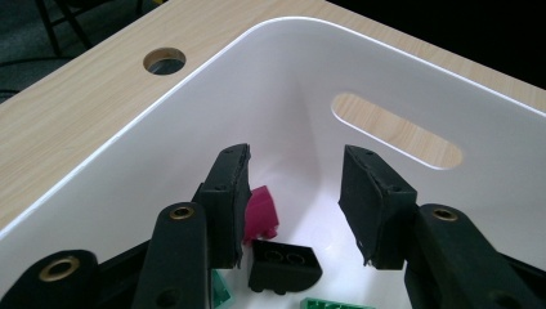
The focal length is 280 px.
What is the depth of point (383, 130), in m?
0.304
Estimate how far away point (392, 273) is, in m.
0.220
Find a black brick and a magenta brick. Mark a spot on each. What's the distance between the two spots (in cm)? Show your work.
Black brick: pixel (285, 265), depth ≈ 18.8 cm
Magenta brick: pixel (260, 215), depth ≈ 21.1 cm
Difference in the image plane ≈ 3.4 cm
Depth difference = 21.1 − 18.8 = 2.3 cm
Straight-line distance = √(difference in the image plane² + depth difference²) = √(3.4² + 2.3²) = 4.1 cm
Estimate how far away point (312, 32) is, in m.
0.149
